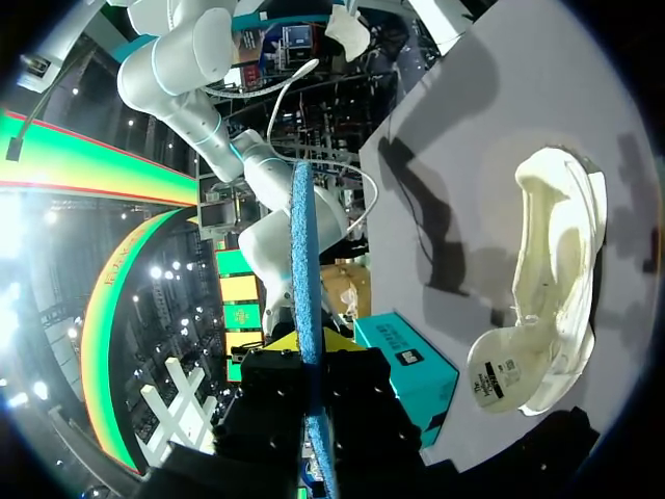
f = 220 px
- Order point <158, 283> and point <198, 297> by distance to the camera: which is closest?
- Point <158, 283>
- Tell me the distance from the viewpoint to point <249, 323>.
- 22.6 feet
- In this image, which is closer: point <353, 141> or point <167, 154>?
- Point <353, 141>
- Can you tell if point <360, 63> is more than 3 feet away from the camera?
- Yes
- What's the depth to point <352, 301>?
- 9.3 feet
